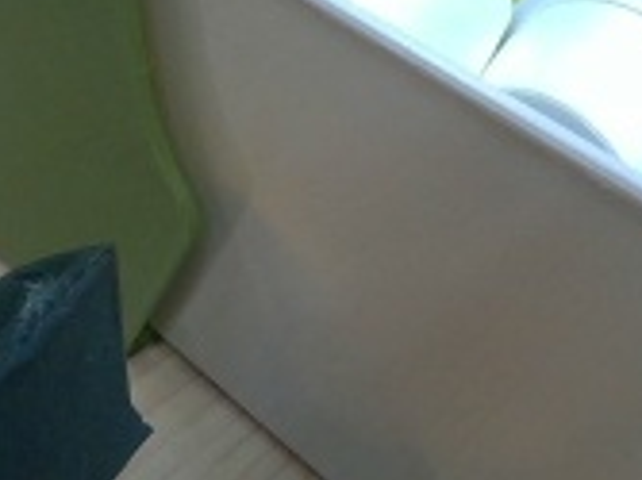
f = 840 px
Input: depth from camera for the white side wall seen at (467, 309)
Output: approximately 9.4 cm
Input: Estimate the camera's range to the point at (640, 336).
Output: approximately 7.8 cm
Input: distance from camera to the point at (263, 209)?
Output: approximately 13.1 cm
